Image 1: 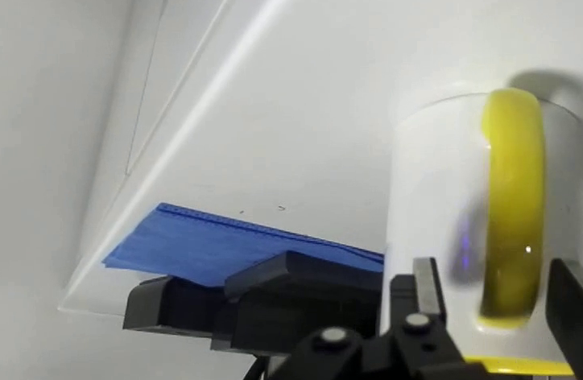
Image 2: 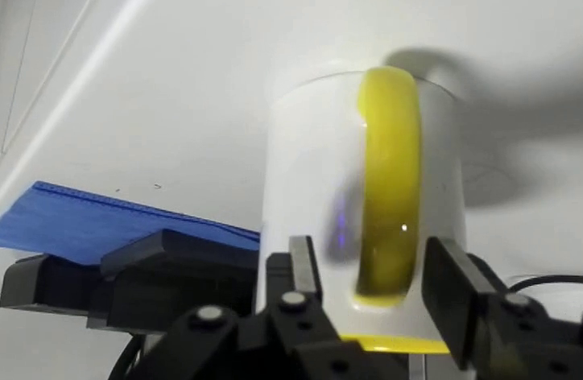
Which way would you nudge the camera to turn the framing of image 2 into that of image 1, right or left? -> Left.
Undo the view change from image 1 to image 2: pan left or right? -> Left.
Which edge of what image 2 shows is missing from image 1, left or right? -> Right.
